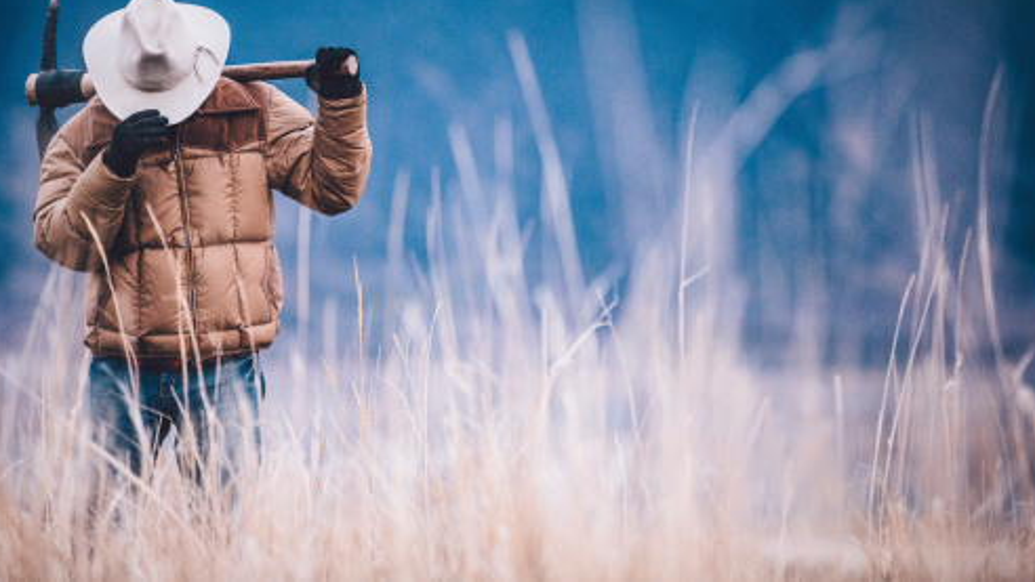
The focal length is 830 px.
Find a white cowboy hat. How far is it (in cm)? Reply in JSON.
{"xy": [156, 55], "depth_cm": 192.6}
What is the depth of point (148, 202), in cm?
194.3
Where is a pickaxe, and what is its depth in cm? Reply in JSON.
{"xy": [83, 89], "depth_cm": 209.3}
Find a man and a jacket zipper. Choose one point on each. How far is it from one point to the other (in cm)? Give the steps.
Man: pixel (186, 219), depth ≈ 198.1 cm
Jacket zipper: pixel (186, 225), depth ≈ 198.1 cm
Difference in the image plane ≈ 1.5 cm
Depth difference = 198.1 − 198.1 = 0.0 cm
Straight-line distance = √(difference in the image plane² + depth difference²) = √(1.5² + 0.0²) = 1.5 cm
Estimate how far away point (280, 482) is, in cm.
181.0
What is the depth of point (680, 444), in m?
1.780
